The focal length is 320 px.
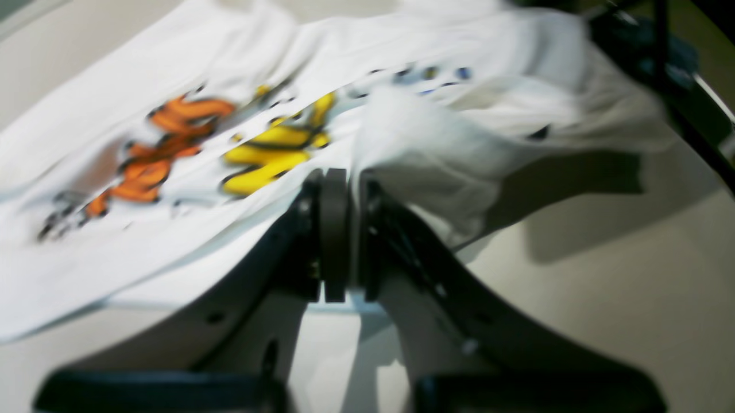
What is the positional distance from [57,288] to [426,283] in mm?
254

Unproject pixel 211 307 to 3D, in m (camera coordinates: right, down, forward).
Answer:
(-0.030, 0.019, 0.060)

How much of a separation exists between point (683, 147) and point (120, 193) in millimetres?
394

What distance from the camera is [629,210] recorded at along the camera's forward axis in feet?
0.67

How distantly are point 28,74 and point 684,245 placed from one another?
569 millimetres

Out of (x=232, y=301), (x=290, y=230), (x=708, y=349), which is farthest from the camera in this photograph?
(x=708, y=349)

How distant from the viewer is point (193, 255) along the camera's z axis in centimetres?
18.7

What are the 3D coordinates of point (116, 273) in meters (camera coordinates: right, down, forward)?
(-0.157, 0.042, 0.195)

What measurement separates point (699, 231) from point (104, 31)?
0.55m

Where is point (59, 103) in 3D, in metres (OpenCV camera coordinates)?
(-0.265, -0.089, 0.266)

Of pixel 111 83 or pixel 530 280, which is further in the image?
pixel 111 83

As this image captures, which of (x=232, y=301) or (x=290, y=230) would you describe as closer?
(x=232, y=301)

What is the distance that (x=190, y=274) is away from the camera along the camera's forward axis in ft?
0.61

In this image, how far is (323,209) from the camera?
0.10 metres

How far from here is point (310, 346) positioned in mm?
186

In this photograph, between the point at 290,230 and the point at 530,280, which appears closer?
the point at 290,230

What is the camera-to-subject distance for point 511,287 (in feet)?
0.63

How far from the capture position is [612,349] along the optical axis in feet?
0.58

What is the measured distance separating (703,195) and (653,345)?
0.367 ft

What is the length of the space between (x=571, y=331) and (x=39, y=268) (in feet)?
1.10

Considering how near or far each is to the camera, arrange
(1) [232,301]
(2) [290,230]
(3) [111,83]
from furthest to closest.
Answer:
(3) [111,83]
(2) [290,230]
(1) [232,301]

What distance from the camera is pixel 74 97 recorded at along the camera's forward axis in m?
0.27

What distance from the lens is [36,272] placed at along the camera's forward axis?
0.670 feet
